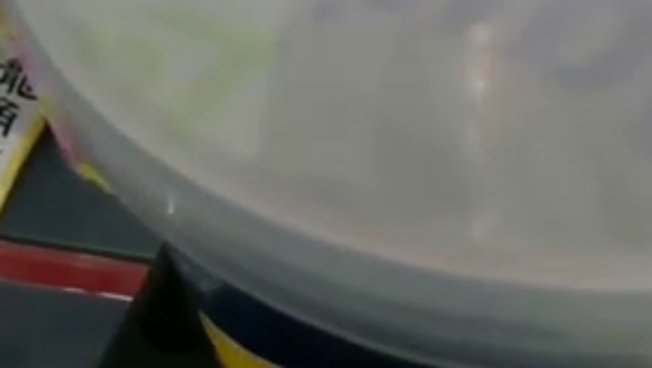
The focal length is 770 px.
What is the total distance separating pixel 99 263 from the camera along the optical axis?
0.65m

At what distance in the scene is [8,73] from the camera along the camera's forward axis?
26.24 inches

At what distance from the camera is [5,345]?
98.2 cm

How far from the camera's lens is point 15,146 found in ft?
2.12
